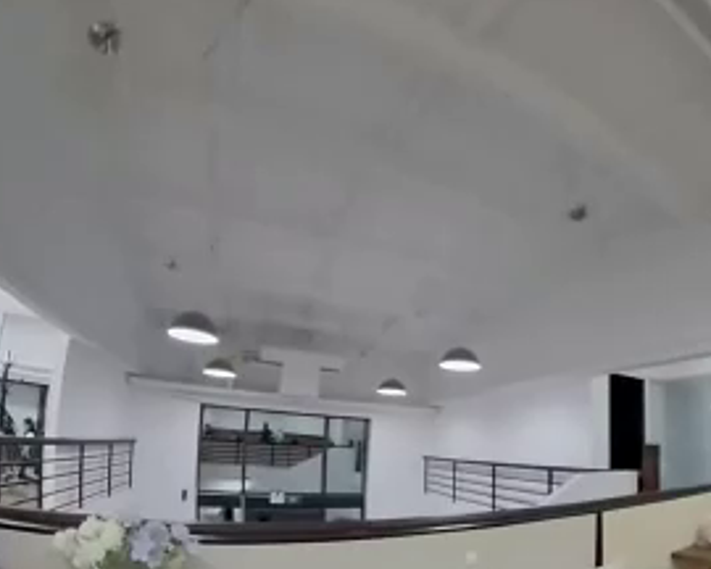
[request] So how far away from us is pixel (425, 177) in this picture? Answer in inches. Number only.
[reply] 148.4
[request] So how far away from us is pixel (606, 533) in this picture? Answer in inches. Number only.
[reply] 41.7
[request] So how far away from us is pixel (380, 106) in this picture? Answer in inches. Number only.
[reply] 124.2
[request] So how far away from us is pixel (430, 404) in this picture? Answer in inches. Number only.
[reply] 282.0
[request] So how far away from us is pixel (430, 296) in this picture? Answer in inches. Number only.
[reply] 226.6
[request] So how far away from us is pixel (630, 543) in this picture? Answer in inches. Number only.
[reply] 41.6
